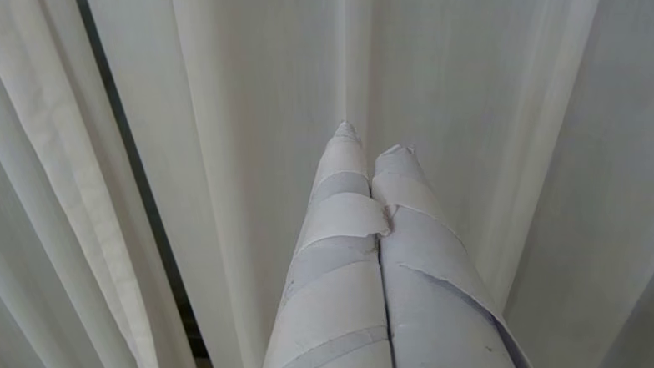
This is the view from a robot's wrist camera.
### Of the thin dark strip at (120, 117) and the curtain at (470, 68), which one is farther from the camera?
The more distant is the thin dark strip.

### Which of pixel (330, 118) and pixel (83, 359) is at the front, depth-wise?
Pixel (330, 118) is nearer.

### please estimate depth for pixel (93, 22)
Measure in millimetres.
Close to 663 mm.

### Is pixel (163, 18) nearer to the camera than pixel (108, 127), or the other way round?
That's pixel (163, 18).

### From pixel (163, 18), how far is the curtain at (470, 68)? Measure in millimetres.
Roughly 358 mm in a straight line.

### Could you estimate how far pixel (585, 153) is from the camera? Measure in millimetres.
I'd say 712 mm.

### Guess how far pixel (566, 244) is from the lens. Measure in millimetres.
Estimated at 811 mm.

